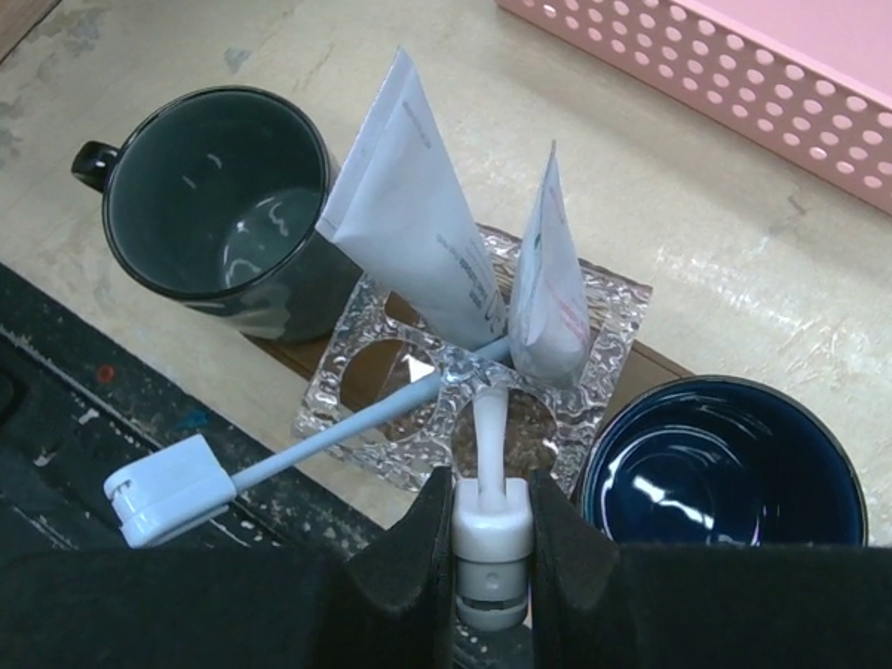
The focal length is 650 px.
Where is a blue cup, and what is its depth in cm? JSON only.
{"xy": [719, 468], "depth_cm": 28.0}
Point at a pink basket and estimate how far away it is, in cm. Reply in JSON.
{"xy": [802, 17], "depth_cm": 36.6}
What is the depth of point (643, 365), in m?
0.300
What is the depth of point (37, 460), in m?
0.342
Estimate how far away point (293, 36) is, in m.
0.398
